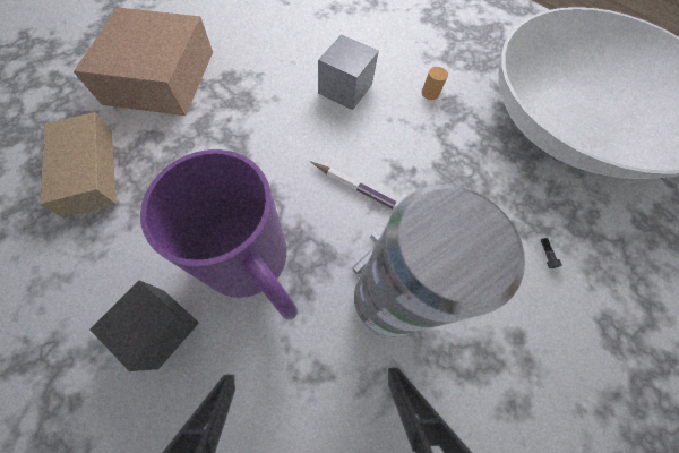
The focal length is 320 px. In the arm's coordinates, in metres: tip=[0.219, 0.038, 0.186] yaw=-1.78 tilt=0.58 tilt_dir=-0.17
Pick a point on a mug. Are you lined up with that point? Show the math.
Mug: at (216, 222)
Spot straight below the gripper: (315, 369)
Offset right in the image: about -0.077 m
Offset up in the image: about 0.108 m
Image right, in the arm's axes = (cos(yaw), sin(yaw)) = (cos(-1.78), sin(-1.78)) = (-0.208, -0.978)
Image up, in the arm's axes = (-sin(yaw), cos(yaw)) = (0.978, -0.208)
Move = offset right * image right + offset up * image up = -0.077 * (-0.208, -0.978) + 0.108 * (0.978, -0.208) = (0.122, 0.053) m
Target = tip + move = (0.219, 0.038) + (0.122, 0.053) = (0.341, 0.091) m
Length of the move = sqrt(0.122^2 + 0.053^2) = 0.133 m
Lined up (within 0.02 m)? 0.133 >= 0.02, so no
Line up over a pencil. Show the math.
Pencil: at (358, 186)
Spot straight below the gripper: (315, 369)
Offset right in the image: about 0.041 m
Offset up in the image: about 0.140 m
Image right, in the arm's axes = (cos(yaw), sin(yaw)) = (cos(-1.78), sin(-1.78)) = (-0.208, -0.978)
Image up, in the arm's axes = (-sin(yaw), cos(yaw)) = (0.978, -0.208)
Move = offset right * image right + offset up * image up = 0.041 * (-0.208, -0.978) + 0.140 * (0.978, -0.208) = (0.128, -0.069) m
Target = tip + move = (0.219, 0.038) + (0.128, -0.069) = (0.347, -0.031) m
Length of the move = sqrt(0.128^2 + (-0.069)^2) = 0.145 m
Lined up already (within 0.02 m)? 0.145 >= 0.02, so no
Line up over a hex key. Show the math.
Hex key: at (362, 261)
Spot straight below the gripper: (315, 369)
Offset right in the image: about 0.038 m
Offset up in the image: about 0.075 m
Image right, in the arm's axes = (cos(yaw), sin(yaw)) = (cos(-1.78), sin(-1.78)) = (-0.208, -0.978)
Image up, in the arm's axes = (-sin(yaw), cos(yaw)) = (0.978, -0.208)
Move = offset right * image right + offset up * image up = 0.038 * (-0.208, -0.978) + 0.075 * (0.978, -0.208) = (0.065, -0.053) m
Target = tip + move = (0.219, 0.038) + (0.065, -0.053) = (0.284, -0.015) m
Length of the move = sqrt(0.065^2 + (-0.053)^2) = 0.084 m
Lined up already (within 0.02 m)? 0.084 >= 0.02, so no
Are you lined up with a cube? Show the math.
Cube: at (144, 327)
Spot straight below the gripper: (315, 369)
Offset right in the image: about -0.104 m
Offset up in the image: about 0.027 m
Image right, in the arm's axes = (cos(yaw), sin(yaw)) = (cos(-1.78), sin(-1.78)) = (-0.208, -0.978)
Image up, in the arm's axes = (-sin(yaw), cos(yaw)) = (0.978, -0.208)
Move = offset right * image right + offset up * image up = -0.104 * (-0.208, -0.978) + 0.027 * (0.978, -0.208) = (0.048, 0.096) m
Target = tip + move = (0.219, 0.038) + (0.048, 0.096) = (0.267, 0.134) m
Length of the move = sqrt(0.048^2 + 0.096^2) = 0.107 m
Lined up (within 0.02 m)? 0.107 >= 0.02, so no
